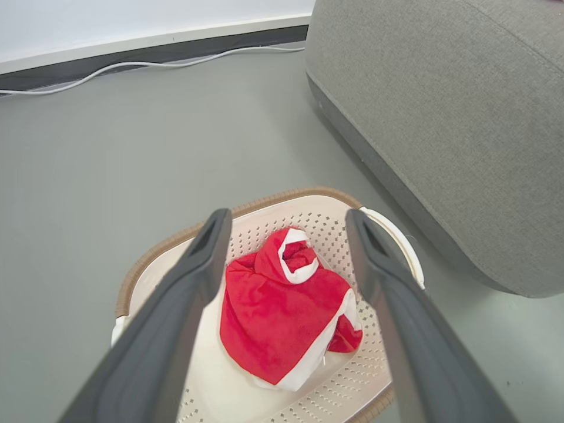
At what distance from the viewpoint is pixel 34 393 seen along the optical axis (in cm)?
32.5

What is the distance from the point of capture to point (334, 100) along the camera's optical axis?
0.484 m

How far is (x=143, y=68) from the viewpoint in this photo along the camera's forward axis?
2.042 feet

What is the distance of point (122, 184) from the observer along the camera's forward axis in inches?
18.67

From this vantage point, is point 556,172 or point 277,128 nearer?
point 556,172

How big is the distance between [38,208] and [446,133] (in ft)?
1.946

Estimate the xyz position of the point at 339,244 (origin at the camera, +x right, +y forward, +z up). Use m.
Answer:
(0.081, 0.403, -0.046)

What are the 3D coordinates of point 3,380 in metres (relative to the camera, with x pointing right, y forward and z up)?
(-0.337, 0.325, -0.207)

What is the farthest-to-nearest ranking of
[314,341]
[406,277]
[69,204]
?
[69,204]
[314,341]
[406,277]

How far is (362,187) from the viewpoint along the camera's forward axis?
1.781ft

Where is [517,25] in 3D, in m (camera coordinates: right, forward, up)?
(0.236, 0.268, 0.186)

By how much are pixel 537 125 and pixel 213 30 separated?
634 millimetres

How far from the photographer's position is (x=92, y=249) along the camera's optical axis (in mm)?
415

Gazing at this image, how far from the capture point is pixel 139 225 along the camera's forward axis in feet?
1.456

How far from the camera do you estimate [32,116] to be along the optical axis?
514mm

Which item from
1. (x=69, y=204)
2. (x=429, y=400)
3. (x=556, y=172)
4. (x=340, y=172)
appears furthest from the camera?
(x=340, y=172)

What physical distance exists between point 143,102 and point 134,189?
0.705 ft

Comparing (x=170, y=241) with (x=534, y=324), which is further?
(x=534, y=324)

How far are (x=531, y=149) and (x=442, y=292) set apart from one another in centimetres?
27.1

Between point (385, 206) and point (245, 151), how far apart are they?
0.280m

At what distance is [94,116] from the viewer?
0.536 metres

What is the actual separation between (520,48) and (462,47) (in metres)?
0.053

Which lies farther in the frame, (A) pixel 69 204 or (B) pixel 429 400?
(A) pixel 69 204
